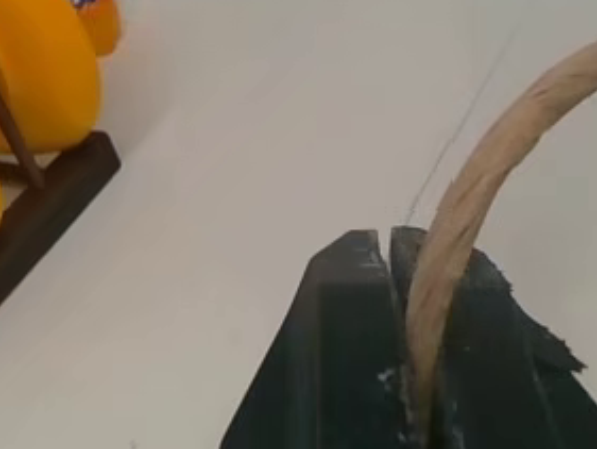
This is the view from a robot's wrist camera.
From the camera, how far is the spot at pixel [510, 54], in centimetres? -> 46.6cm, roughly.
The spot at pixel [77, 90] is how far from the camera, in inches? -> Looks like 15.7in.
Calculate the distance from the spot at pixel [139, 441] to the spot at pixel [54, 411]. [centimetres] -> About 4.1cm, straight-line.
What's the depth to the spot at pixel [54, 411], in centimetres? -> Looks like 33.3cm.
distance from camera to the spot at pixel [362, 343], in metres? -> Close to 0.068m.
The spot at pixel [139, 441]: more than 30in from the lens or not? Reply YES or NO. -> NO
